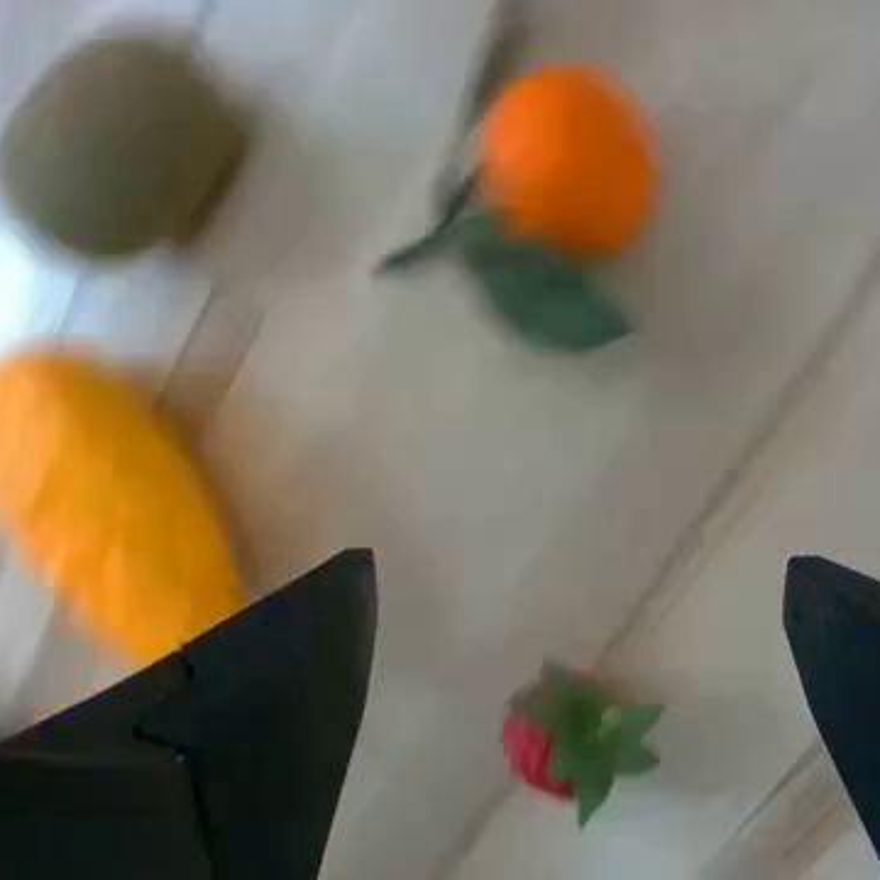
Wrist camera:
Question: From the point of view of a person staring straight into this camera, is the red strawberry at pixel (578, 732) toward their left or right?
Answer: left

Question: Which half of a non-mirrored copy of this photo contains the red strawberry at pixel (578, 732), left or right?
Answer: right

